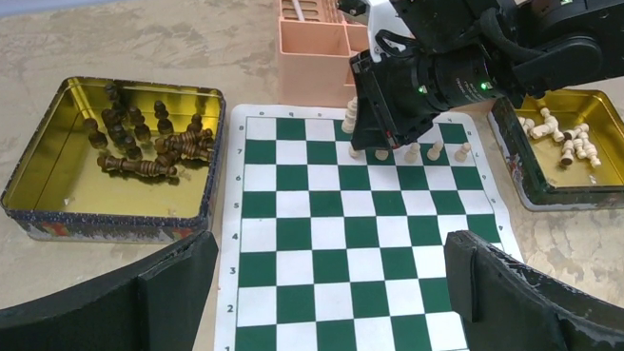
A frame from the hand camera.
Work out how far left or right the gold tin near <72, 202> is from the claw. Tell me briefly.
Probably 0.282 m to the left.
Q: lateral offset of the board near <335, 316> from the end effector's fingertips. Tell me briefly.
Something like 0.013 m to the left.
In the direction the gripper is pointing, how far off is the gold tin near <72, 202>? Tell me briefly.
Looks like 0.173 m.
